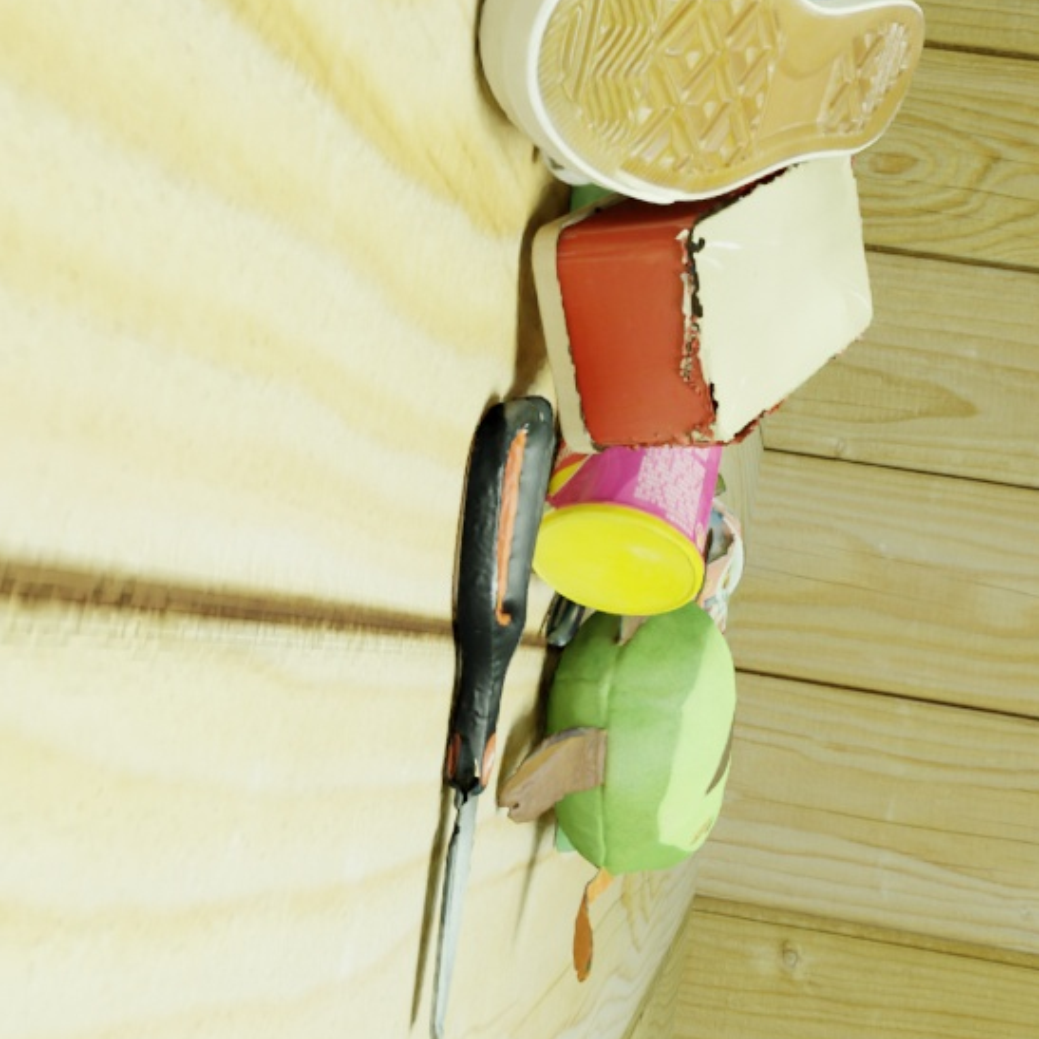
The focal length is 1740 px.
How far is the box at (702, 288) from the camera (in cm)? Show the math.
Edge pixels: (544, 341), (869, 282)
Real size across the line of sight ≈ 12.4 cm
Size in pixels = √((869 − 544)² + (341 − 282)²) = 330 px
Distance = focal length × real size ÷ size in pixels = 1740 × 12.4 ÷ 330 = 65.4 cm
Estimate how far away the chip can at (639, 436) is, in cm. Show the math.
Edge pixels: (631, 200), (626, 620)
Real size across the line of sight ≈ 18.4 cm
Size in pixels = √((631 − 626)² + (620 − 200)²) = 420 px
Distance = focal length × real size ÷ size in pixels = 1740 × 18.4 ÷ 420 = 76.2 cm
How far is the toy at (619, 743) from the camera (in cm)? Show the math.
Edge pixels: (721, 512), (579, 977)
Real size across the line of sight ≈ 23.2 cm
Size in pixels = √((721 − 579)² + (977 − 512)²) = 486 px
Distance = focal length × real size ÷ size in pixels = 1740 × 23.2 ÷ 486 = 83.1 cm
